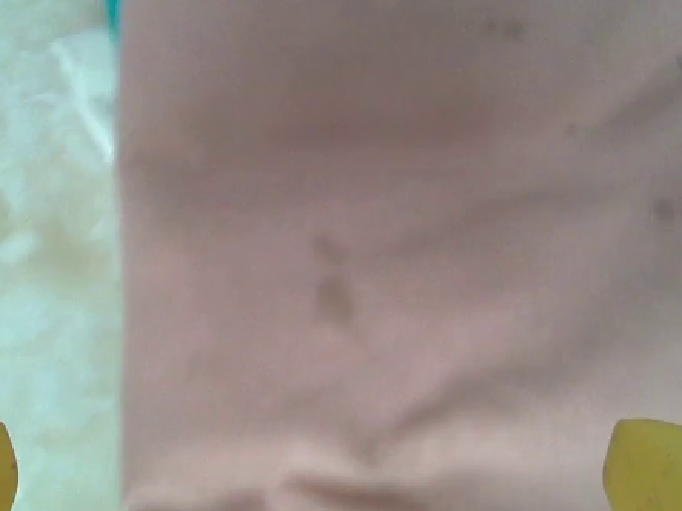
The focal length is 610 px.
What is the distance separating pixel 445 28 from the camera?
0.585ft

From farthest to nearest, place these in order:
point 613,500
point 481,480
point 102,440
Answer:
point 102,440, point 481,480, point 613,500

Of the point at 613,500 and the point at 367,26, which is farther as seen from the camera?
the point at 367,26

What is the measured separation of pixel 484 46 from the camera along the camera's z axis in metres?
0.178

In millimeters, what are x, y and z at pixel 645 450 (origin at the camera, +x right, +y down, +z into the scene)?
(42, 27, 88)

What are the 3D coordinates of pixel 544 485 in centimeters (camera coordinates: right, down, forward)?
(5.2, 5.9, 16.1)

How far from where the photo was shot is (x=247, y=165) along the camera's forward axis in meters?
0.178

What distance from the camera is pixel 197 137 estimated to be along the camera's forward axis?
7.06 inches

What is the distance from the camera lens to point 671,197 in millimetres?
173

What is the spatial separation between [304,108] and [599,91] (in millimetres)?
86

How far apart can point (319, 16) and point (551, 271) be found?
10.0cm

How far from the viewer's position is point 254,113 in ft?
0.587

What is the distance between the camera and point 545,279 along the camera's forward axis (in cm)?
17.0

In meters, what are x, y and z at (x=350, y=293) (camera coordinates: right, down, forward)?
(0.002, 0.010, 0.171)

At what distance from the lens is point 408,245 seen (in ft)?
0.573

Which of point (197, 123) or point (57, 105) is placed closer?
point (197, 123)

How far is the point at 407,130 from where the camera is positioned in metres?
0.178

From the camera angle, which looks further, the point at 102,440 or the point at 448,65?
the point at 102,440

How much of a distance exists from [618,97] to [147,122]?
0.139 meters

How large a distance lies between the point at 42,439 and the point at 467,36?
21.9 centimetres

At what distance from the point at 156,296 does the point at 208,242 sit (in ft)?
0.071

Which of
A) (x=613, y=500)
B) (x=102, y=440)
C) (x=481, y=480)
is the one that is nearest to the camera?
(x=613, y=500)
